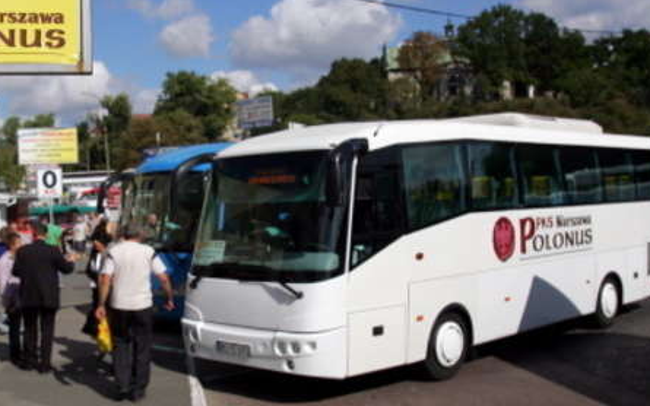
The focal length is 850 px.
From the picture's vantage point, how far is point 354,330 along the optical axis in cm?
911

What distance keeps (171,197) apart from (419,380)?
6687mm

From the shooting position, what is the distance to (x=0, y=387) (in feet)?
32.2

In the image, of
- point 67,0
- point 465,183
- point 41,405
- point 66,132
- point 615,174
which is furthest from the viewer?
point 66,132

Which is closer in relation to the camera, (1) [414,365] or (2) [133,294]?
(2) [133,294]

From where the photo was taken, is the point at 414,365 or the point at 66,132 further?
the point at 66,132

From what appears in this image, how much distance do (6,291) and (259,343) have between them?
15.1 feet

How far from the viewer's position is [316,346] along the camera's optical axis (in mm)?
8853

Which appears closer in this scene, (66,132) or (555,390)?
(555,390)

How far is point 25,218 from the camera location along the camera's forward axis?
1262 cm

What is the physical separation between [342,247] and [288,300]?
799 millimetres

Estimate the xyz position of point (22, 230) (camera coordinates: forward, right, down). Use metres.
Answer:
(12.54, -4.61, 0.41)

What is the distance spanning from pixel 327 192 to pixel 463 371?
3337 mm

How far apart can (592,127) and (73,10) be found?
12649 mm

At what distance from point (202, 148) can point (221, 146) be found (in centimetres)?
46

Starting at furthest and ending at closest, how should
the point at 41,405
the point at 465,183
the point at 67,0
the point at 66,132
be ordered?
1. the point at 66,132
2. the point at 465,183
3. the point at 41,405
4. the point at 67,0

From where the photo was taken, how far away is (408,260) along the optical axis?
9.72m

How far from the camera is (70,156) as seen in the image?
151ft

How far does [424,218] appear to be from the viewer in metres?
10.0

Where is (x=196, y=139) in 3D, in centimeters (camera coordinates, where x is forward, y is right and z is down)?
(7124, -1098, -541)

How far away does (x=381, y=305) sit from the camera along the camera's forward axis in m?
9.42

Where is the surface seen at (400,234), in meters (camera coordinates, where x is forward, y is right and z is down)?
(9.67, 0.83, 0.35)

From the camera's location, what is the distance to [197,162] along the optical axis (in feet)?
50.4
